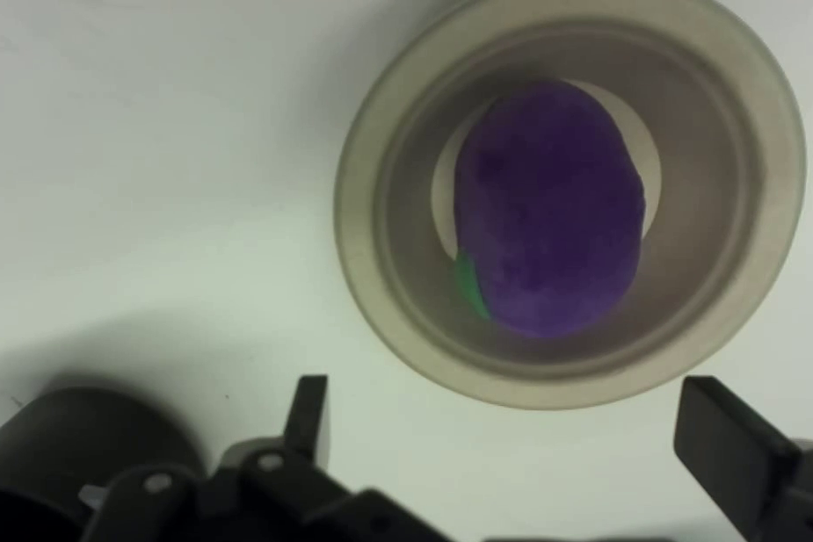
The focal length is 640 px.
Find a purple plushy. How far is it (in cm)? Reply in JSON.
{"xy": [551, 203], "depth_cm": 18.8}
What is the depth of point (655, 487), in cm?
31.9
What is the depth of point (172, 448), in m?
0.305
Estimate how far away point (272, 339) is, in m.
0.299
